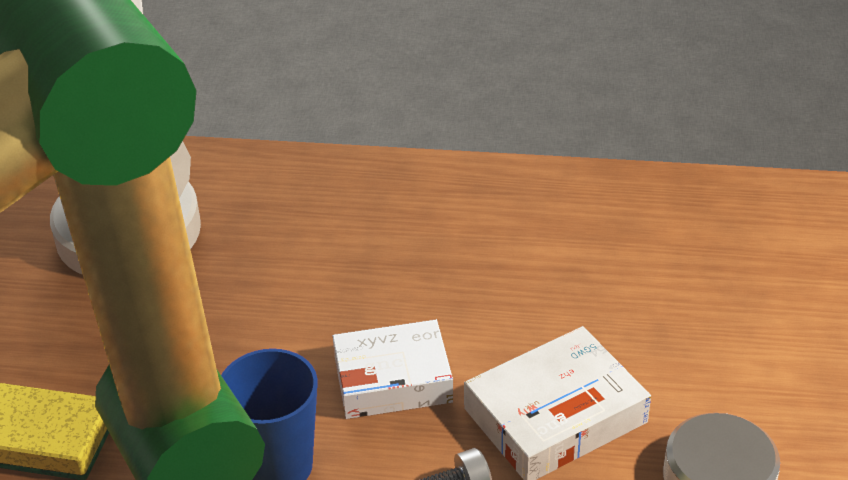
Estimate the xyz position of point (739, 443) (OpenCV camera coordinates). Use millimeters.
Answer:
(240, 155, 1030)

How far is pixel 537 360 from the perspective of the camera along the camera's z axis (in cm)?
110.2

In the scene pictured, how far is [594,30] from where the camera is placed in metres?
2.910

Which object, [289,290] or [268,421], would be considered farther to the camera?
[289,290]

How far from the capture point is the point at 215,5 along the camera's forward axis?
3024 mm

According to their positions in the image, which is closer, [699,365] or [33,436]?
[33,436]

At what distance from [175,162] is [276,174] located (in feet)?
0.547

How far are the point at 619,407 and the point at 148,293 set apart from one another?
44.6 centimetres

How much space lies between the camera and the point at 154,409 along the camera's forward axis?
0.819 meters

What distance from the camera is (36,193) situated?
52.41 inches

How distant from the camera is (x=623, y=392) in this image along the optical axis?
3.522 feet

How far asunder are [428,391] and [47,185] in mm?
481

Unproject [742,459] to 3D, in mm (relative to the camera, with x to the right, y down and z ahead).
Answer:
(240, 165, 1019)

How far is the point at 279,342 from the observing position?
1.171 metres

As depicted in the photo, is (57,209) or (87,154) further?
(57,209)

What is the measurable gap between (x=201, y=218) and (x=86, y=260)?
0.552 metres

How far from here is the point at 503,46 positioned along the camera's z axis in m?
2.873

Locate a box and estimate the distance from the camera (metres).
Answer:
(556, 403), 1.067 metres
